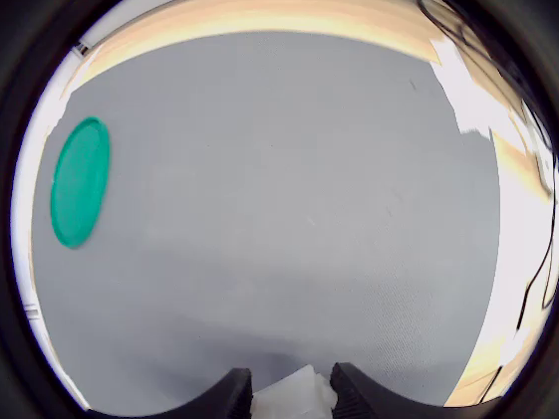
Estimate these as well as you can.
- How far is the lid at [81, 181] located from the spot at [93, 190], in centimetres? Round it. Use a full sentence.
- The straight-line distance between the lid at [81, 181] and the spot at [93, 190] is 2 centimetres.
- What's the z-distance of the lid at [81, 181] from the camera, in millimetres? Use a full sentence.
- The lid at [81, 181] lies at roughly 124 millimetres from the camera.
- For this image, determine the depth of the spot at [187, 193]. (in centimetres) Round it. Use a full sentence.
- Looking through the camera, the spot at [187, 193] is about 12 centimetres away.
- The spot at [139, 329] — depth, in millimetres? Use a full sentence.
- The spot at [139, 329] appears at a camera distance of 113 millimetres.
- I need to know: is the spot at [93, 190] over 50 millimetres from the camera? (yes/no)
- Yes.
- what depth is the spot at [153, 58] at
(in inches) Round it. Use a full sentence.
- The spot at [153, 58] appears at a camera distance of 5 inches.
